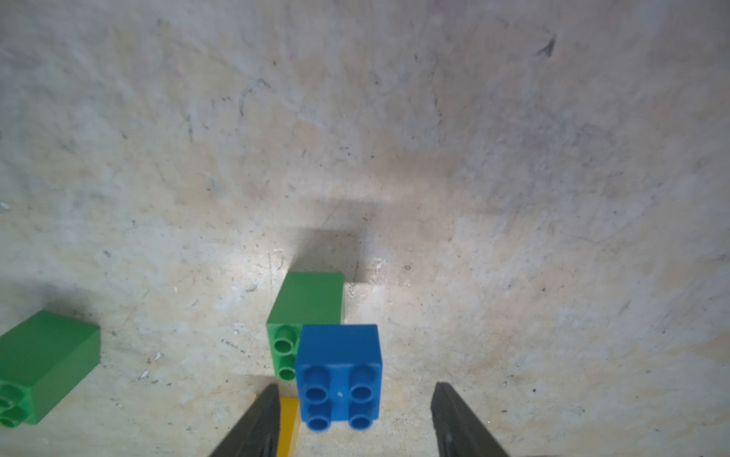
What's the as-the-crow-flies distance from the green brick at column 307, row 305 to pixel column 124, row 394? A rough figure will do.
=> 7 inches.
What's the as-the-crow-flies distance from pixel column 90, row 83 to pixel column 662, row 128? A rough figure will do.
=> 10 inches.
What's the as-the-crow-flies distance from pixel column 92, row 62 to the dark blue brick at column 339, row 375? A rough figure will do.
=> 6 inches.
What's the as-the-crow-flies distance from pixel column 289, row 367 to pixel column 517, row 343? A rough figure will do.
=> 6 inches.
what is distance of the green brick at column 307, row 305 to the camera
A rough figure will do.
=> 5 inches.
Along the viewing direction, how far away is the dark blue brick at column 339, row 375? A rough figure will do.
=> 4 inches.
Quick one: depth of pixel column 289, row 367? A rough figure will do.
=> 4 inches.
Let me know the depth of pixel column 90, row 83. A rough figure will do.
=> 4 inches.
